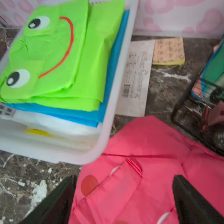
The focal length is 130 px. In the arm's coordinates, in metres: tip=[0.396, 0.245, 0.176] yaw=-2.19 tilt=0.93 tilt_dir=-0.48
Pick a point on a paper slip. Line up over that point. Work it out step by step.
Paper slip: at (135, 77)
Where the gripper would land: (135, 180)
Offset right in the image ≈ 0.007 m
Offset up in the image ≈ 0.210 m
Image right, in the arm's axes = (cos(yaw), sin(yaw)) = (cos(-2.19), sin(-2.19)) = (-0.580, -0.814)
Image up, in the arm's axes = (-sin(yaw), cos(yaw)) = (0.814, -0.580)
Move = offset right × image right + offset up × image up = 0.007 × (-0.580, -0.814) + 0.210 × (0.814, -0.580) = (0.167, -0.127) m
Goal = tip + move = (0.396, 0.245) + (0.167, -0.127) = (0.563, 0.118) m
Distance to move = √(0.167² + (-0.127)²) = 0.210 m
Lined up before moving (within 0.02 m)? 0.210 ≥ 0.02, so no
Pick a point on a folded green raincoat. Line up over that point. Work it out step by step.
Folded green raincoat: at (63, 64)
Where the gripper would land: (135, 180)
Offset right in the image ≈ -0.107 m
Offset up in the image ≈ 0.164 m
Image right, in the arm's axes = (cos(yaw), sin(yaw)) = (cos(-2.19), sin(-2.19)) = (-0.580, -0.814)
Image up, in the arm's axes = (-sin(yaw), cos(yaw)) = (0.814, -0.580)
Move = offset right × image right + offset up × image up = -0.107 × (-0.580, -0.814) + 0.164 × (0.814, -0.580) = (0.196, -0.008) m
Goal = tip + move = (0.396, 0.245) + (0.196, -0.008) = (0.592, 0.237) m
Distance to move = √(0.196² + (-0.008)²) = 0.196 m
Lined up before moving (within 0.02 m)? 0.196 ≥ 0.02, so no
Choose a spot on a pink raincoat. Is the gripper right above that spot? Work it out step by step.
Pink raincoat: at (157, 154)
Where the gripper would land: (135, 180)
Offset right in the image ≈ 0.040 m
Offset up in the image ≈ 0.039 m
Image right, in the arm's axes = (cos(yaw), sin(yaw)) = (cos(-2.19), sin(-2.19)) = (-0.580, -0.814)
Image up, in the arm's axes = (-sin(yaw), cos(yaw)) = (0.814, -0.580)
Move = offset right × image right + offset up × image up = 0.040 × (-0.580, -0.814) + 0.039 × (0.814, -0.580) = (0.009, -0.055) m
Goal = tip + move = (0.396, 0.245) + (0.009, -0.055) = (0.405, 0.190) m
Distance to move = √(0.009² + (-0.055)²) = 0.056 m
Lined up (within 0.02 m)? 0.056 ≥ 0.02, so no
